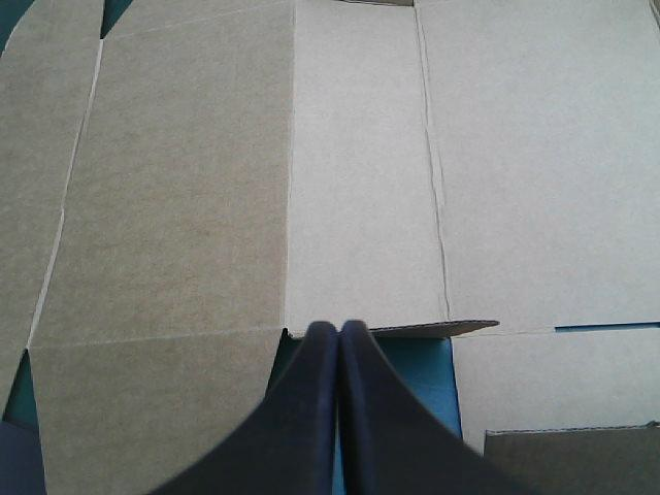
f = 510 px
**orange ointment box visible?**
no

